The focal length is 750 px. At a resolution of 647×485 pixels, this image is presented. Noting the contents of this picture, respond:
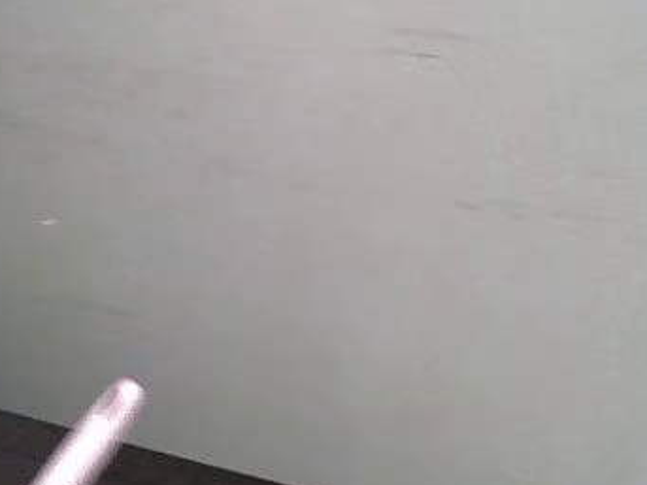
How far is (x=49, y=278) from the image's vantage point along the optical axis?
2.625 ft

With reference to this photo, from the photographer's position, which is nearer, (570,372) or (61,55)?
(61,55)

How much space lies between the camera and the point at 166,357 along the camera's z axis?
0.815 meters

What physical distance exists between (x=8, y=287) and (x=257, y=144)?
0.337 meters

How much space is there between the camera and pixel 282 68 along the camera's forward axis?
2.329 feet

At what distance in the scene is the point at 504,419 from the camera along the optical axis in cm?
79.9

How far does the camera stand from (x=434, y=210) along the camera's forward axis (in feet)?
2.418

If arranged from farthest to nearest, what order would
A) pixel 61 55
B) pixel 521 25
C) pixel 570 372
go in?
pixel 570 372 > pixel 61 55 > pixel 521 25

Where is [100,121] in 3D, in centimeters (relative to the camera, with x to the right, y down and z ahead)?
(-22.8, -12.5, 74.2)

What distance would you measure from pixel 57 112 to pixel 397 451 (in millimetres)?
514

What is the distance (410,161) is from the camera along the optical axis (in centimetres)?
72.4

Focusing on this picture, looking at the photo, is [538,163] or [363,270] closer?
[538,163]

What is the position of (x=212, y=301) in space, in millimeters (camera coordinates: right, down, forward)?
(-120, 63, 789)

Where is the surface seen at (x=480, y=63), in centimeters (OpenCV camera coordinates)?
(13.7, -15.9, 69.0)

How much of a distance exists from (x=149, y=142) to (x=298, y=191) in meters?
0.160

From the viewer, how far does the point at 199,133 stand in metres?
0.735

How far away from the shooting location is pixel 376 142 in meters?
0.722

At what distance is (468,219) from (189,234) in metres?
0.278

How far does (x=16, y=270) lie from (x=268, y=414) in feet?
1.075

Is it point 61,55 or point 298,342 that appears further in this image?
point 298,342

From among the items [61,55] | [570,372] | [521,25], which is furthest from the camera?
[570,372]

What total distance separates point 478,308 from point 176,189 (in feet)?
1.066

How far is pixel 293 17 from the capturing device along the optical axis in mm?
693
